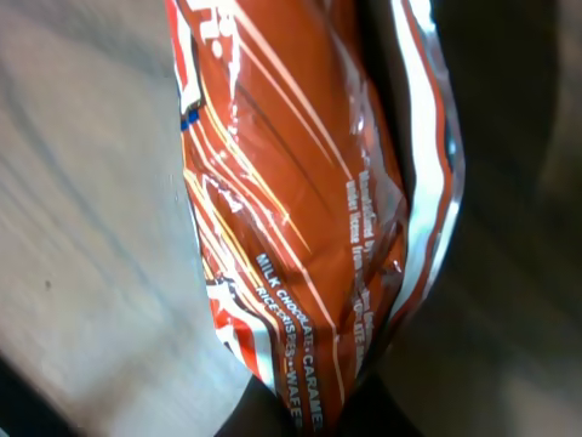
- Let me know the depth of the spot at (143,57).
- About 3.8 in from the camera.
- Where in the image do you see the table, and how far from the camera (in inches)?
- (32,182), 5.3 in
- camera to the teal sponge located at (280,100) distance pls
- I can't find the teal sponge in this picture.
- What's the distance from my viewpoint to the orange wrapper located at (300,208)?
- 2.5 in or so.
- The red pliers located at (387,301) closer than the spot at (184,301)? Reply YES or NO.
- I can't see the red pliers here.
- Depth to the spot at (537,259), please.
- 2.9 in from the camera.
